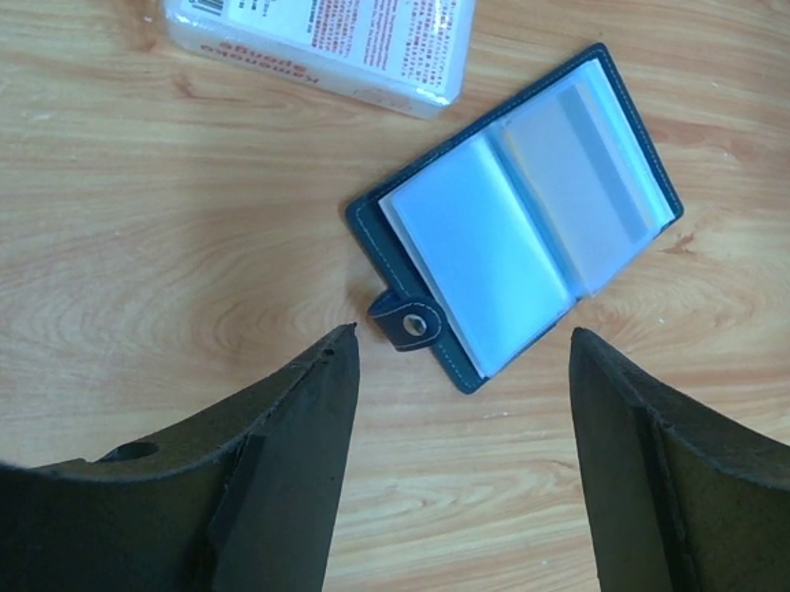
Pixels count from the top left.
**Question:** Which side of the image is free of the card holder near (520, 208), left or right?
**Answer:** left

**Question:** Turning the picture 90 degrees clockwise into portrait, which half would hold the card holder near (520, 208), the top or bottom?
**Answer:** bottom

